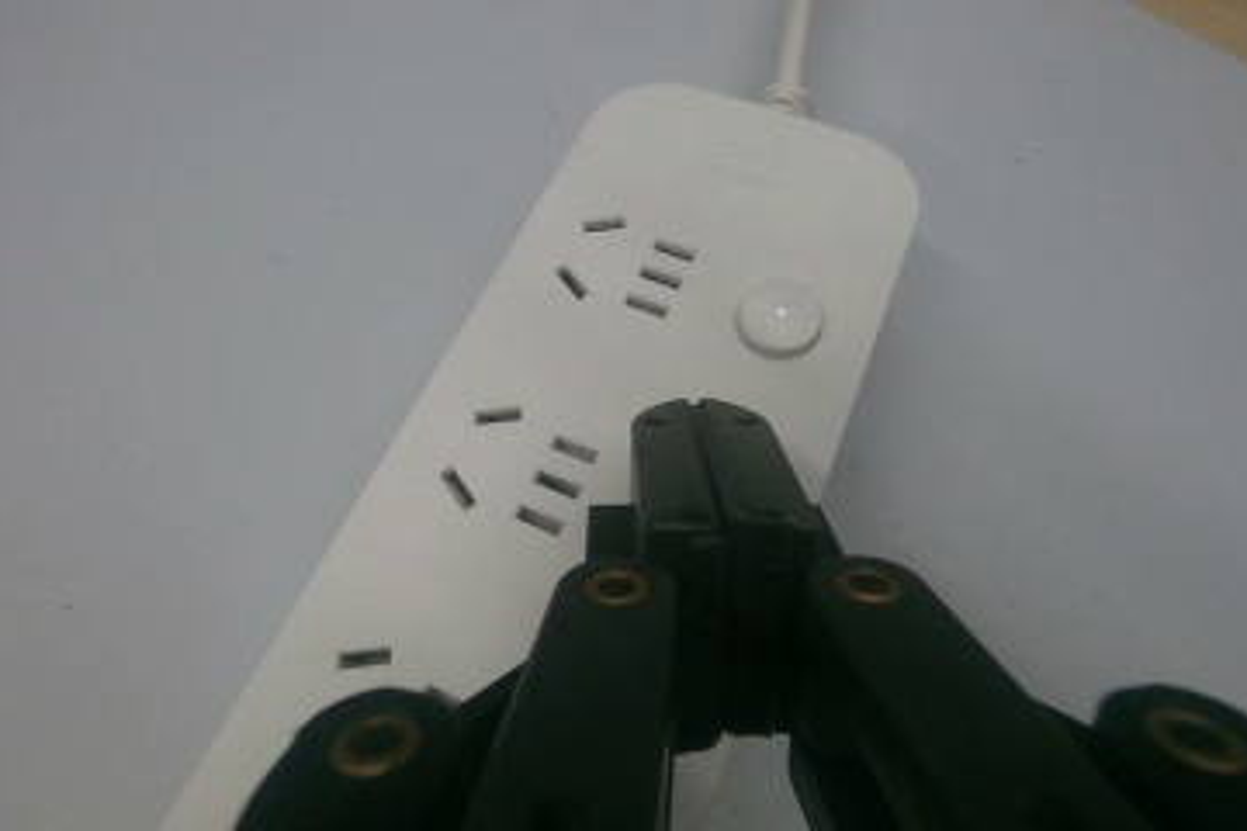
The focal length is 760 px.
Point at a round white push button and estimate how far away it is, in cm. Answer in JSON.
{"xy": [781, 320], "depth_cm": 12.8}
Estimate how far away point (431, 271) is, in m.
0.175
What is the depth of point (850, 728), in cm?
6.0
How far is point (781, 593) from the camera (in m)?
0.073
